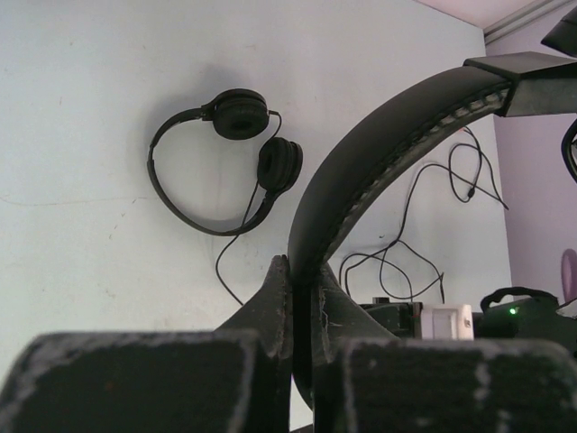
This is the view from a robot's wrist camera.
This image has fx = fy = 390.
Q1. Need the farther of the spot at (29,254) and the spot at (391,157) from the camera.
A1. the spot at (29,254)

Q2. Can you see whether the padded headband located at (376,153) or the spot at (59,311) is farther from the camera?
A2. the spot at (59,311)

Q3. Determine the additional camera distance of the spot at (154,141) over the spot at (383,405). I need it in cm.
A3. 41.2 cm

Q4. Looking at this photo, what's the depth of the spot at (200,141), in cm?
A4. 49.3 cm

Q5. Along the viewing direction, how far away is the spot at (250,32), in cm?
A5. 54.6 cm

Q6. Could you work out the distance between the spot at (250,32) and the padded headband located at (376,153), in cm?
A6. 51.8 cm

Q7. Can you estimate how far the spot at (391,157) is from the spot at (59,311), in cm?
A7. 41.6 cm

